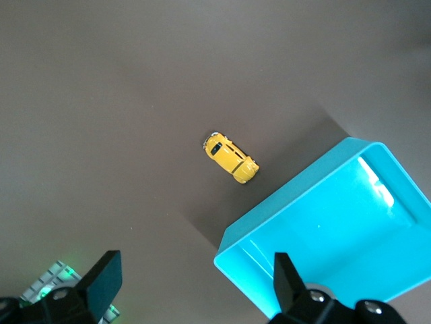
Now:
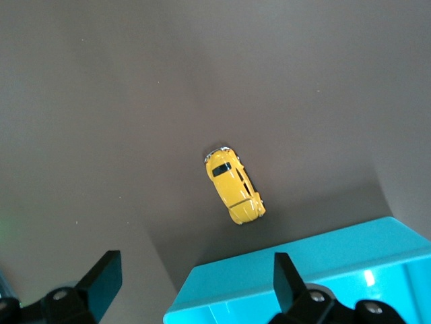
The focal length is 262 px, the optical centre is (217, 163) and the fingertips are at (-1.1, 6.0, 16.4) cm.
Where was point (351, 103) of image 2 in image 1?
[287, 69]
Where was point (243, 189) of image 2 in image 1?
[237, 157]
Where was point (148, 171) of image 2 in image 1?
[167, 170]
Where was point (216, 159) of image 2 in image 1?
[210, 143]
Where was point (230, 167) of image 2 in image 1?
[222, 145]
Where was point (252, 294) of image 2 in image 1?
[265, 221]
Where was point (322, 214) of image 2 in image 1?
[300, 154]
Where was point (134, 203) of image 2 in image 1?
[166, 197]
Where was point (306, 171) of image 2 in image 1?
[276, 128]
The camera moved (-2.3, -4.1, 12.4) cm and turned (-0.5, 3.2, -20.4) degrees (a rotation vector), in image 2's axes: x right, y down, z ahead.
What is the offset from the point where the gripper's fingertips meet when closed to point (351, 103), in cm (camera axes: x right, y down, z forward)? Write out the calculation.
Match in image 1: (287, 69)
Lens distortion: small
Corrected for the turn = (287, 69) rotated by (0.5, -3.2, 20.4) degrees = (300, 95)
Disparity in x = 300 - 351 = -51 px
Pixels from centre = 300 - 217 = 83 px
Depth = (focal length * move right - pixels from centre * move ahead) / disparity = (262 * (-2.3) - 83 * 12.4) / (-51) = (-602.6 - 1029.2) / (-51) = -1631.8 / (-51) = 32.0 cm
Right of the camera ~ 16.7 cm
Down from the camera ~ -7.3 cm
Offset = (right, down, depth) - fingertips = (16.7, -7.3, 32.0) - (-1.1, 6.0, 16.4) = (17.8, -13.3, 15.6) cm
Between the fingers? no
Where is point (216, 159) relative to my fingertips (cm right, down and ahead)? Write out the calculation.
Match in image 1: (210, 143)
Lens distortion: small
Corrected for the turn = (210, 143) rotated by (0.5, -3.2, 20.4) degrees = (203, 137)
Disparity in y = 137 - 159 = -22 px
Pixels from centre = 137 - 163 = -26 px
Depth = (focal length * move down - pixels from centre * move ahead) / disparity = (262 * (-4.1) - (-26) * 12.4) / (-22) = (-1074.2 - (-322.4)) / (-22) = -751.8 / (-22) = 34.2 cm
Right of the camera = (x - centre x) * depth / focal length = (216 - 217) * 34.2 / 262 = -0.1 cm
Down from the camera = (y - centre y) * depth / focal length = (159 - 163) * 34.2 / 262 = -0.5 cm
Offset = (right, down, depth) - fingertips = (-0.1, -0.5, 34.2) - (-1.1, 6.0, 16.4) = (1.0, -6.5, 17.8) cm
Between the fingers? no
